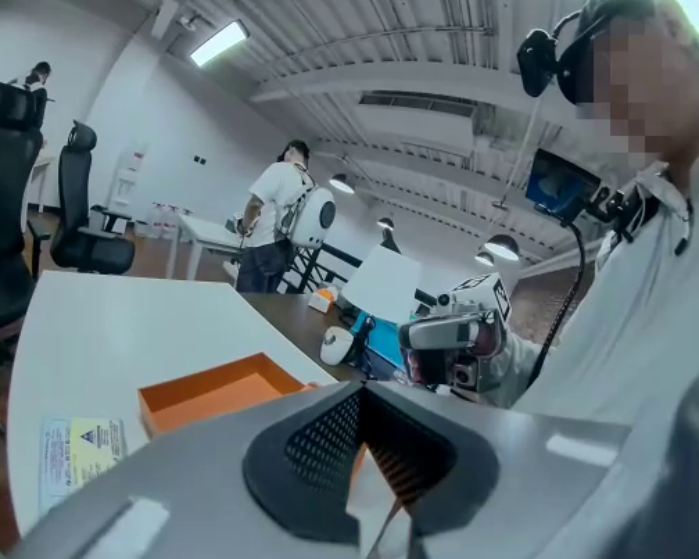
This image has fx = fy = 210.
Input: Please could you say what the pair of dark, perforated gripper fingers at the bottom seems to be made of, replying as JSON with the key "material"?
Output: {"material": "rubber or flexible plastic"}
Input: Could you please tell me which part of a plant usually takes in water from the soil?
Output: The roots
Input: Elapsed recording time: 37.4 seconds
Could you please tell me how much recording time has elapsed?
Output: 37.4 seconds
Input: From the camera, how far is the spot at pixel 394,466 in m? Answer in JSON.
Output: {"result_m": 0.080}
Input: Identify the one closer to the camera: the spot at pixel 264,429 or the spot at pixel 271,225. Answer in JSON.
Output: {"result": "spot at pixel 264,429"}
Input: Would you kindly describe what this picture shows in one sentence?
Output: A wide-angle view from just behind a gripper shows a white table with an open orange container, a person wearing head-mounted gear on the right, and another person in a white top standing further back in a large room.
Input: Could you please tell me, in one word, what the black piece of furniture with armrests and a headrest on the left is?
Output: Chair
Input: the depth at the spot at pixel 426,427 in m? Answer in JSON.
Output: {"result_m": 0.064}
Input: the depth at the orange box at 214,389 in m? Answer in JSON.
Output: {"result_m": 0.299}
